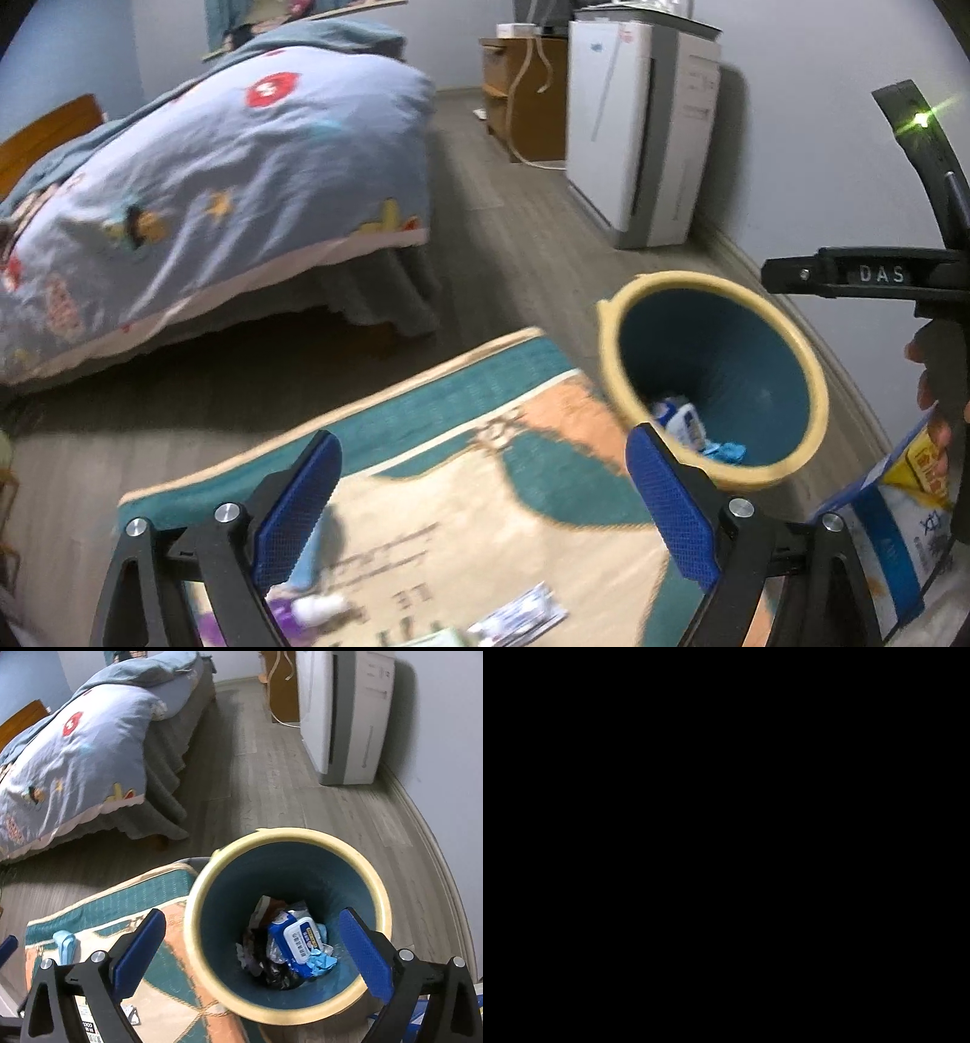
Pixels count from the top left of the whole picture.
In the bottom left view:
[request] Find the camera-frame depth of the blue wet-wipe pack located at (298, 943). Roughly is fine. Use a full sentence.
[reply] From the look of it, the blue wet-wipe pack located at (298, 943) is 0.37 m from the camera.
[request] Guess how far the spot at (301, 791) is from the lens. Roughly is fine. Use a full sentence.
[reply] The depth of the spot at (301, 791) is 0.75 m.
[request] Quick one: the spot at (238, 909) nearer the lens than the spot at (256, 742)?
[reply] yes
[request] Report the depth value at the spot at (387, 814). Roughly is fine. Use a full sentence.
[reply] The photo places the spot at (387, 814) at a depth of 0.63 m.
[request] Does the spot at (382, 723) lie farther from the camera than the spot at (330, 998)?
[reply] yes
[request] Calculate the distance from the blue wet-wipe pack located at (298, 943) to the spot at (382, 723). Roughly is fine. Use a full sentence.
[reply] The distance of the blue wet-wipe pack located at (298, 943) from the spot at (382, 723) is about 0.71 m.
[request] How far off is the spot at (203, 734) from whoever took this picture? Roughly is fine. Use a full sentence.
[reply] The camera is separated from the spot at (203, 734) by 1.21 m.
